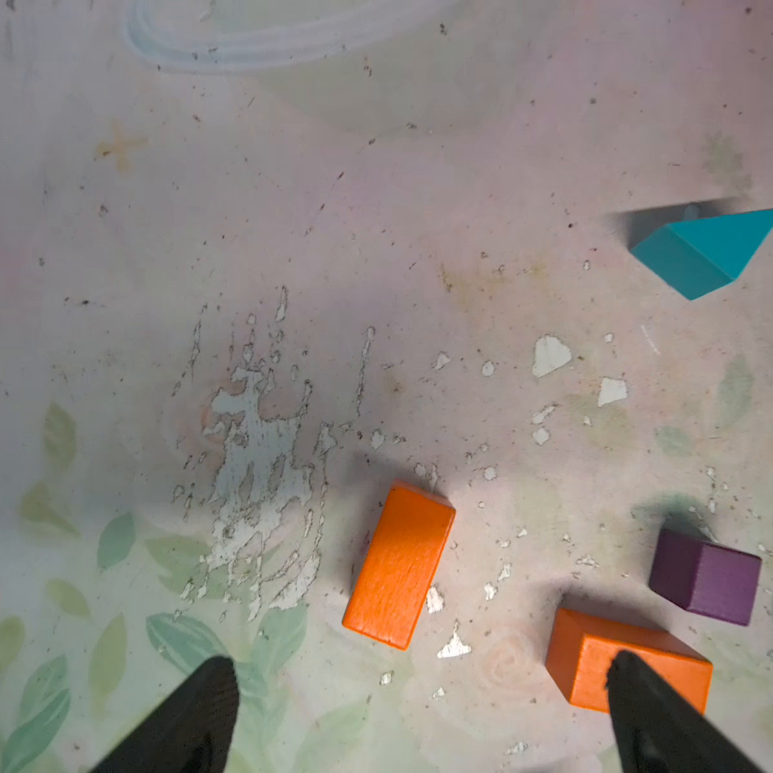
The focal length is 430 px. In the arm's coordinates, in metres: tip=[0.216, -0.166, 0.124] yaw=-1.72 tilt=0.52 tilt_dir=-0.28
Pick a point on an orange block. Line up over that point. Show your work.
Orange block: pixel (418, 516)
Spot straight below the gripper: (410, 542)
Gap right in the image ≈ 0.004 m
Gap up in the image ≈ 0.010 m
Image right, in the arm's axes = (cos(yaw), sin(yaw)) = (cos(-1.72), sin(-1.72)) = (-0.149, -0.989)
Image up, in the arm's axes = (-sin(yaw), cos(yaw)) = (0.989, -0.149)
Move = gap right × image right + gap up × image up = 0.004 × (-0.149, -0.989) + 0.010 × (0.989, -0.149) = (0.009, -0.005) m
New position = tip + move = (0.216, -0.166) + (0.009, -0.005) = (0.225, -0.171) m
Length of the move = √(0.009² + (-0.005)²) = 0.010 m
Lined up already (within 0.02 m)? 0.010 < 0.02, so yes
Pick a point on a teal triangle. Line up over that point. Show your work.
Teal triangle: pixel (727, 237)
Spot straight below the gripper: (410, 542)
Gap right in the image ≈ 0.139 m
Gap up in the image ≈ 0.121 m
Image right, in the arm's axes = (cos(yaw), sin(yaw)) = (cos(-1.72), sin(-1.72)) = (-0.149, -0.989)
Image up, in the arm's axes = (-sin(yaw), cos(yaw)) = (0.989, -0.149)
Move = gap right × image right + gap up × image up = 0.139 × (-0.149, -0.989) + 0.121 × (0.989, -0.149) = (0.099, -0.155) m
New position = tip + move = (0.216, -0.166) + (0.099, -0.155) = (0.315, -0.321) m
Length of the move = √(0.099² + (-0.155)²) = 0.184 m
Lined up already (within 0.02 m)? 0.184 ≥ 0.02, so no
